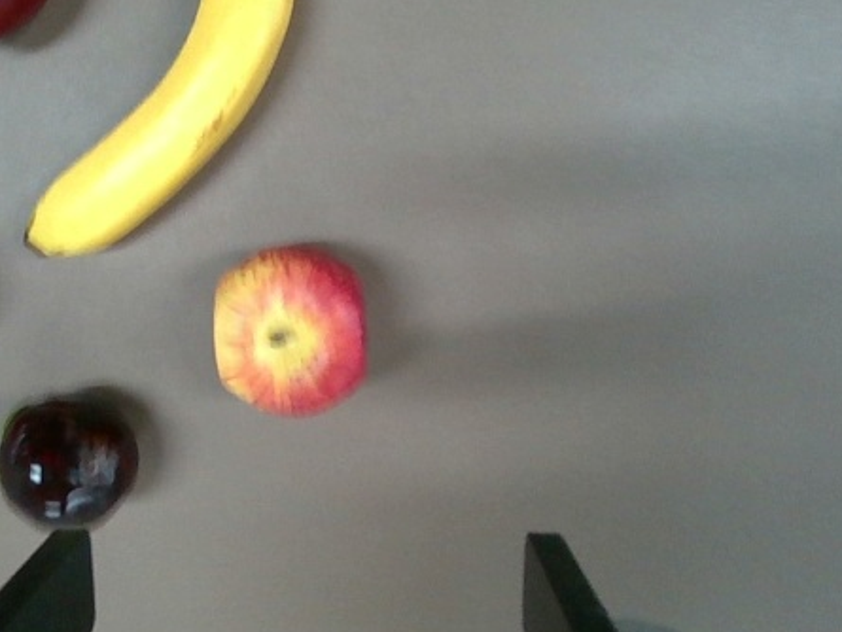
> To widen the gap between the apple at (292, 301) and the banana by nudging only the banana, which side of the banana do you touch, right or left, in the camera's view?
right
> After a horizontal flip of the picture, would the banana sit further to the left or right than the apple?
right
